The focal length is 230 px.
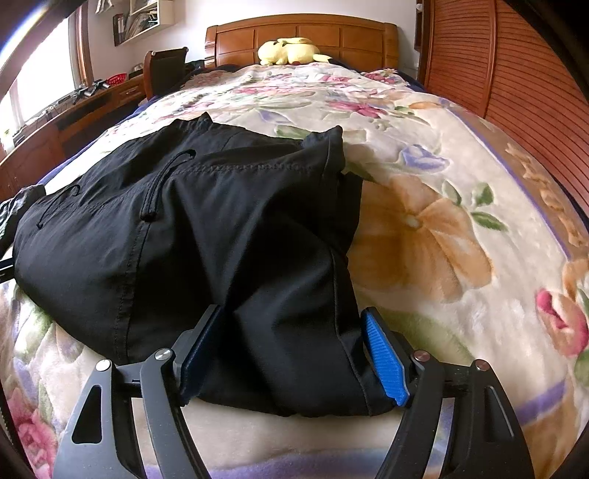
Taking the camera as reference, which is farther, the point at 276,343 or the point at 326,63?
the point at 326,63

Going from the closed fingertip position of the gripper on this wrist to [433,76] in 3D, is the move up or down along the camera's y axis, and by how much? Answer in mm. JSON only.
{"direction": "up", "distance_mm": 898}

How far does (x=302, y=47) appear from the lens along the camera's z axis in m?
0.92

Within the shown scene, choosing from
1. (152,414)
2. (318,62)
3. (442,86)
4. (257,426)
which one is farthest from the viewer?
(318,62)

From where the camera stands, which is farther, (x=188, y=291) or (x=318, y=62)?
(x=318, y=62)

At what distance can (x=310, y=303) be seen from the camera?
0.344 feet

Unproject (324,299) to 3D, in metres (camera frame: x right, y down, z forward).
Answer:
(0.014, 0.024, 0.105)

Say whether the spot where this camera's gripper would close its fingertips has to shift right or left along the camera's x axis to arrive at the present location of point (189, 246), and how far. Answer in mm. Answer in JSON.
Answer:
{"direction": "left", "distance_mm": 59}

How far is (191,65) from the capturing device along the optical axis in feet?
3.52

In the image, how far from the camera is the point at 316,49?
947 millimetres

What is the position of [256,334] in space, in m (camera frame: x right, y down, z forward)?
(-0.018, 0.042, 0.105)

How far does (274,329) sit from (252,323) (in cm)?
1.2

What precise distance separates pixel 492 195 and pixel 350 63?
1.35 meters

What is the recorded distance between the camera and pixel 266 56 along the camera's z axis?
967 millimetres

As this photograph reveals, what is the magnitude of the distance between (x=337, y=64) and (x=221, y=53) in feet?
2.62

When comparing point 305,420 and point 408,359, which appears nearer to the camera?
point 408,359

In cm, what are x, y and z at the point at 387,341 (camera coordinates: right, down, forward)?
(3.7, 3.7, 8.2)

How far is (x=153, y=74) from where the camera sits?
0.75 metres

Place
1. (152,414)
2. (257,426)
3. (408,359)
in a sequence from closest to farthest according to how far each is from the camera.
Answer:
1. (152,414)
2. (408,359)
3. (257,426)

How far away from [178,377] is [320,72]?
4.114 ft

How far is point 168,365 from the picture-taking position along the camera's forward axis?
65mm

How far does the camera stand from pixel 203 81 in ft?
3.23

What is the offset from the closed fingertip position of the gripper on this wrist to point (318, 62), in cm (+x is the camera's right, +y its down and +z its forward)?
(13.3, -102.4, 83.6)

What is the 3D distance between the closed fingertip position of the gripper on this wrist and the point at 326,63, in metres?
1.31

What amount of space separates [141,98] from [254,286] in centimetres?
172.4

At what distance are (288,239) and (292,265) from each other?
0.01 m

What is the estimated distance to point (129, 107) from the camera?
102.4cm
